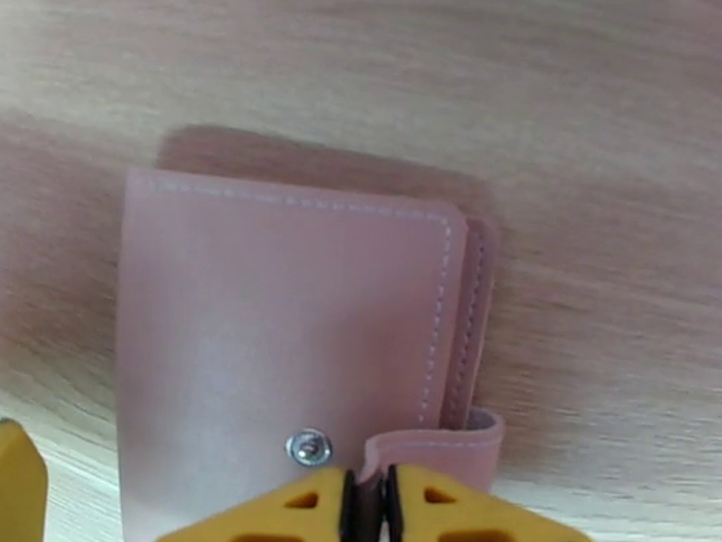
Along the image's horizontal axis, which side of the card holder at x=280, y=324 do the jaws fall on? Right
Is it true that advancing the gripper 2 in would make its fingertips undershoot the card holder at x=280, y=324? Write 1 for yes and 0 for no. 0
